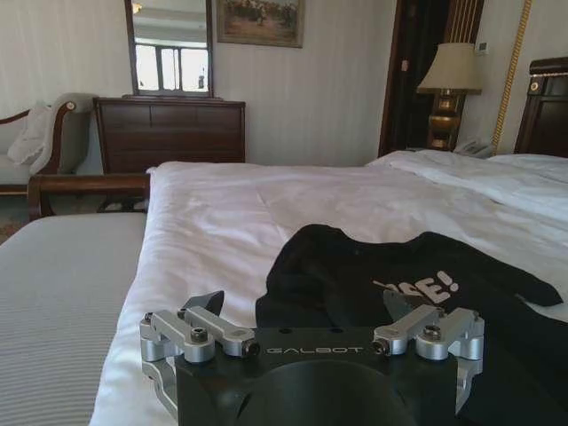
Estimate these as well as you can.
From the camera's point of view, how much farther is point <150, 27> than point <554, 303>?
A) 5.59 m
B) 8.64 m
C) 2.34 m
D) 3.62 m
C
The shirt at pixel <355, 267> or point <45, 86>: which one is nearer the camera?
A) the shirt at pixel <355, 267>
B) point <45, 86>
A
Need the farther of point <343, 66> and point <392, 238> from the camera.
A) point <343, 66>
B) point <392, 238>
A
In this photo, does point <534, 59> lie less than 4 m from the point the shot was taken from?
A) No
B) Yes
B
